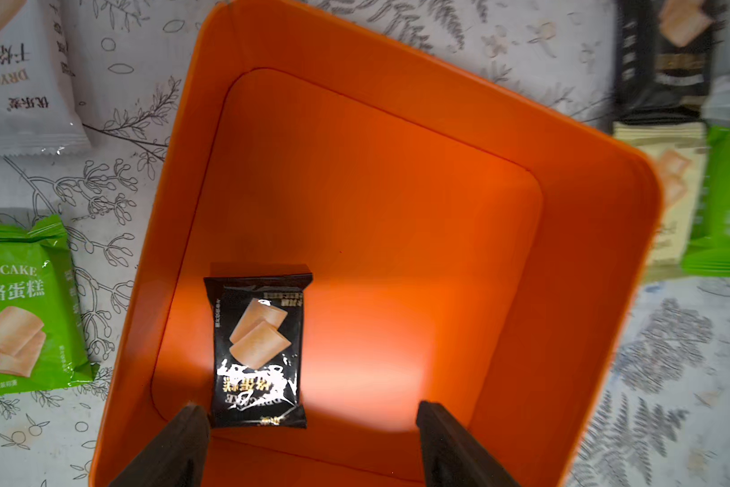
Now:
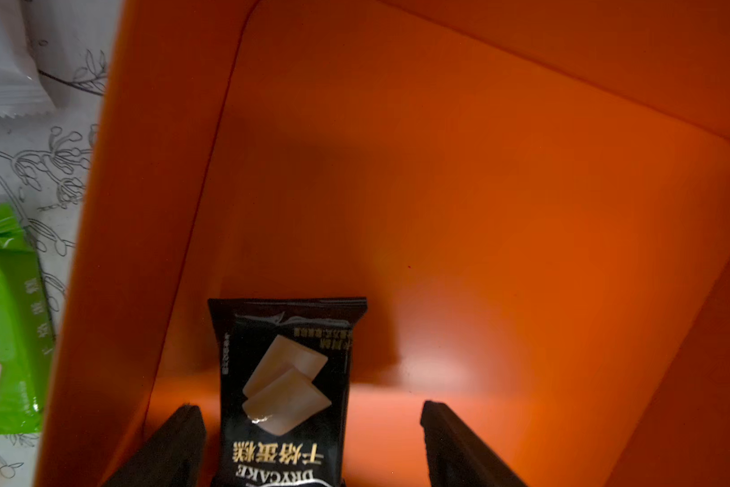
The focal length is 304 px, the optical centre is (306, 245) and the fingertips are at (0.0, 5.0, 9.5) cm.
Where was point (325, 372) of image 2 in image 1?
[286, 322]
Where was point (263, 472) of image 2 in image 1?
[245, 397]
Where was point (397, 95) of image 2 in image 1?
[326, 141]
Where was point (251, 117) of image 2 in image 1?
[231, 155]
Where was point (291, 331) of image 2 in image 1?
[262, 295]
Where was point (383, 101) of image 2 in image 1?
[317, 145]
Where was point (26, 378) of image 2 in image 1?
[64, 344]
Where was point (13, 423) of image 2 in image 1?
[52, 380]
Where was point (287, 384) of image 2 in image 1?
[260, 332]
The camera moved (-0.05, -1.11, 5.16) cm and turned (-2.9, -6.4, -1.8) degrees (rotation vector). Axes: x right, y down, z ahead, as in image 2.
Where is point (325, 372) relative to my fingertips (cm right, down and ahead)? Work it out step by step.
In image 1: (286, 322)
Lens distortion: small
Without the rotation = (286, 322) rotated by (2.9, 6.4, 1.8) degrees = (318, 306)
Parallax in y = 306 - 372 = -66 px
Pixels from centre = 306 - 245 = 61 px
Depth = (focal length * move down - pixels from centre * move ahead) / parallax = (304 * (-1.11) - 61 * 5.16) / (-66) = (-337.44 - 314.76) / (-66) = -652.2 / (-66) = 9.9 cm
Right of the camera ~ 0.6 cm
Down from the camera ~ 3.9 cm
Offset = (right, down, depth) - fingertips = (0.6, 3.9, 9.9) - (0.0, 5.0, 9.5) = (0.6, -1.1, 0.4) cm
Between the fingers? maybe
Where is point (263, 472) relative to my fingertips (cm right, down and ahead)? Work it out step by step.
In image 1: (245, 397)
Lens distortion: small
Without the rotation = (245, 397) rotated by (2.9, 6.4, 1.8) degrees = (276, 375)
Parallax in y = 375 - 472 = -97 px
Pixels from centre = 375 - 245 = 130 px
Depth = (focal length * move down - pixels from centre * move ahead) / parallax = (304 * (-1.11) - 130 * 5.16) / (-97) = (-337.44 - 670.8) / (-97) = -1008.24 / (-97) = 10.4 cm
Right of the camera ~ -1.5 cm
Down from the camera ~ 7.3 cm
Offset = (right, down, depth) - fingertips = (-1.5, 7.3, 10.4) - (0.0, 5.0, 9.5) = (-1.5, 2.3, 0.9) cm
Between the fingers? no
